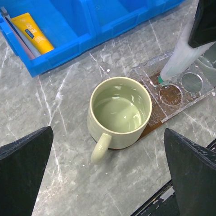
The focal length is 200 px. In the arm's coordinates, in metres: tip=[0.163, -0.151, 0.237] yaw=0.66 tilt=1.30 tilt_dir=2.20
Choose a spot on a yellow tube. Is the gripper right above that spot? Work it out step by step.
Yellow tube: pixel (32, 33)
Going straight down, the gripper lands at: (99, 159)
Error right in the picture ≈ -0.154 m
Error up in the picture ≈ 0.271 m
Picture right, in the arm's axes = (cos(yaw), sin(yaw)) = (cos(0.66), sin(0.66)) = (0.790, 0.613)
Picture up, in the arm's axes = (-sin(yaw), cos(yaw)) = (-0.613, 0.790)
Move = error right * picture right + error up * picture up = -0.154 * (0.790, 0.613) + 0.271 * (-0.613, 0.790) = (-0.288, 0.120) m
New position = tip + move = (0.163, -0.151) + (-0.288, 0.120) = (-0.125, -0.031) m
Distance to move = sqrt((-0.288)^2 + 0.120^2) = 0.312 m
Lined up (within 0.02 m)? 0.312 >= 0.02, so no
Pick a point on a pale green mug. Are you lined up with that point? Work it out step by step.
Pale green mug: pixel (121, 110)
Going straight down, the gripper lands at: (99, 159)
Error right in the picture ≈ 0.038 m
Error up in the picture ≈ 0.100 m
Picture right, in the arm's axes = (cos(yaw), sin(yaw)) = (cos(0.66), sin(0.66)) = (0.790, 0.613)
Picture up, in the arm's axes = (-sin(yaw), cos(yaw)) = (-0.613, 0.790)
Move = error right * picture right + error up * picture up = 0.038 * (0.790, 0.613) + 0.100 * (-0.613, 0.790) = (-0.031, 0.102) m
New position = tip + move = (0.163, -0.151) + (-0.031, 0.102) = (0.132, -0.049) m
Distance to move = sqrt((-0.031)^2 + 0.102^2) = 0.107 m
Lined up (within 0.02 m)? 0.107 >= 0.02, so no
